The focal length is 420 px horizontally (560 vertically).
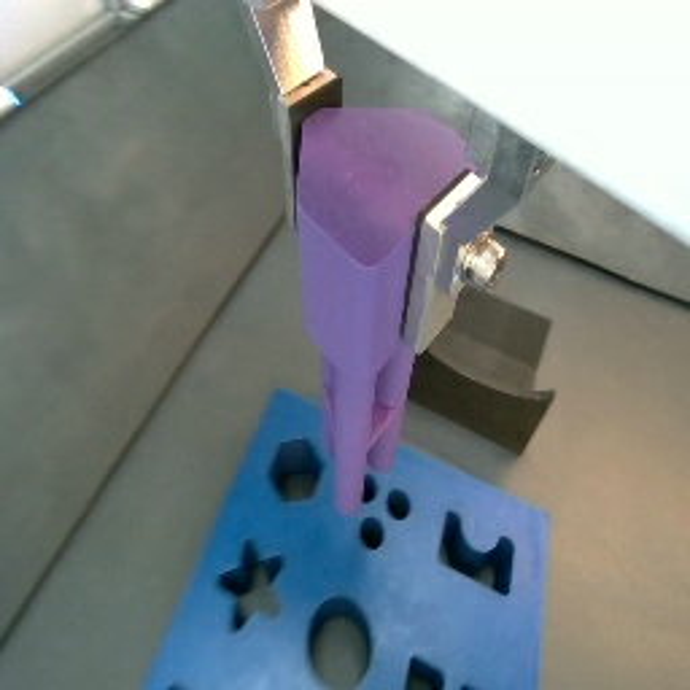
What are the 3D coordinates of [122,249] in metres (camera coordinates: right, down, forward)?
(-0.201, -0.070, 0.393)

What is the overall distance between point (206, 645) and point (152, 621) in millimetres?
78

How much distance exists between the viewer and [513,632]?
27.3 cm

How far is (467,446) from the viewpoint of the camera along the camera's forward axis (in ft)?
1.283

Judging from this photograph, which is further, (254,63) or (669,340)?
(254,63)

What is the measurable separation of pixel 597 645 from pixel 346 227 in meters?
0.329

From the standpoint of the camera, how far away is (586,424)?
403 millimetres

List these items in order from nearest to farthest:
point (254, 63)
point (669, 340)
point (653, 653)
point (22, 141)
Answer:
point (653, 653)
point (22, 141)
point (669, 340)
point (254, 63)

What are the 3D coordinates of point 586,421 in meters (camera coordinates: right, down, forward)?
(0.241, 0.053, 0.404)

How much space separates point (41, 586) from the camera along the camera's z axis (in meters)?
0.330

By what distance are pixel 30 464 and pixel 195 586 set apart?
162 mm

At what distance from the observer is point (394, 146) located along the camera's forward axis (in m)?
0.150

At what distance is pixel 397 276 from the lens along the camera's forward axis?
0.444 feet

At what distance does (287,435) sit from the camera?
1.110 ft

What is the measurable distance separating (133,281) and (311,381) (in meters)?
0.184

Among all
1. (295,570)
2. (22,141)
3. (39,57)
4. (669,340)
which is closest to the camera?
(295,570)

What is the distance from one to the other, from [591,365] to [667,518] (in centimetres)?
12.4

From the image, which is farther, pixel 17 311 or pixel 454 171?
pixel 17 311

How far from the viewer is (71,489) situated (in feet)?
1.143

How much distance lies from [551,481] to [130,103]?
0.480 m

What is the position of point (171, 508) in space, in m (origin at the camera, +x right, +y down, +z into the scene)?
(-0.142, 0.103, 0.361)

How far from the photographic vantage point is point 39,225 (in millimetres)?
349

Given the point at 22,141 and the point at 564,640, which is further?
the point at 22,141
